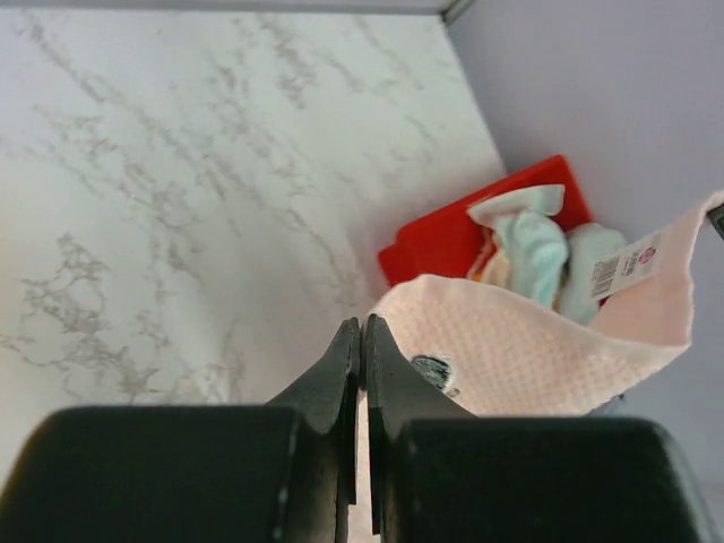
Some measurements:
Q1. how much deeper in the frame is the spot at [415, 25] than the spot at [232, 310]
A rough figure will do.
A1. Approx. 28 centimeters.

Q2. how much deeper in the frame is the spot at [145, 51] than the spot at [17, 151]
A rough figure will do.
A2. Approx. 8 centimeters.

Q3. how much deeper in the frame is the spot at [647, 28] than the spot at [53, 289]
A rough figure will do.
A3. Approx. 25 centimeters.

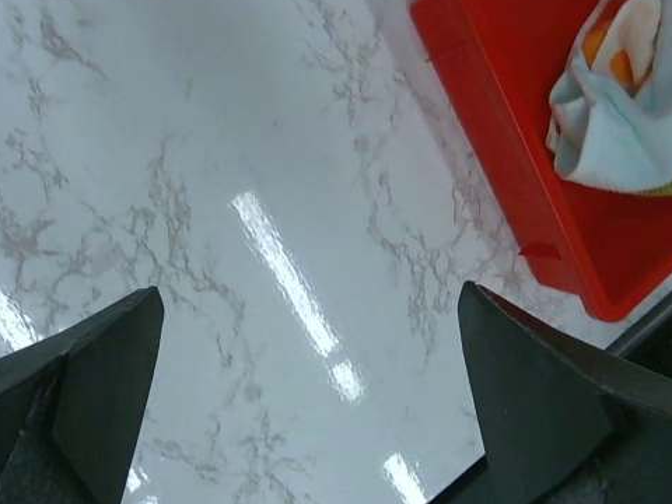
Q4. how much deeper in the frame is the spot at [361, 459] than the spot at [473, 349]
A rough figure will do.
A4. Approx. 29 centimeters.

